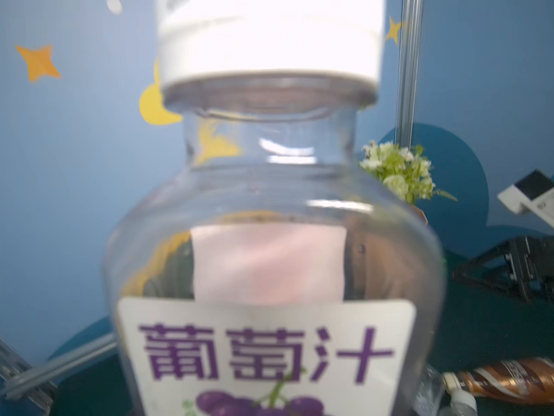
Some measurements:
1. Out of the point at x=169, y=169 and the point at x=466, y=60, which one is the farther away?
The point at x=466, y=60.
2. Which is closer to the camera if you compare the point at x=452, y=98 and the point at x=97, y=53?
The point at x=97, y=53.
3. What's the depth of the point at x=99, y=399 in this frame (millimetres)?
Around 462 mm.
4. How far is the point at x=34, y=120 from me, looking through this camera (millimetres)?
Around 383 mm.
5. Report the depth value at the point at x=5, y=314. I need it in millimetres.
Around 439 mm.
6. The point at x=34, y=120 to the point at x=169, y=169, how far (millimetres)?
Around 220 mm.
